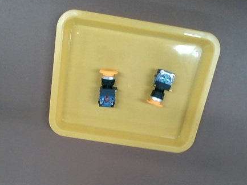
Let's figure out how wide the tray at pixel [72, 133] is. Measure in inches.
13 inches

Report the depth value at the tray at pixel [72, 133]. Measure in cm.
50 centimeters

